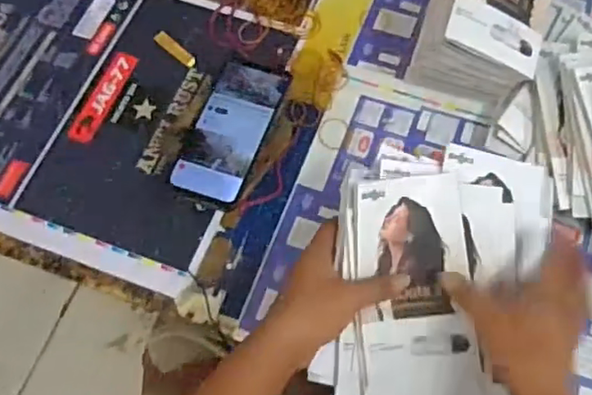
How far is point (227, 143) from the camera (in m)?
0.581
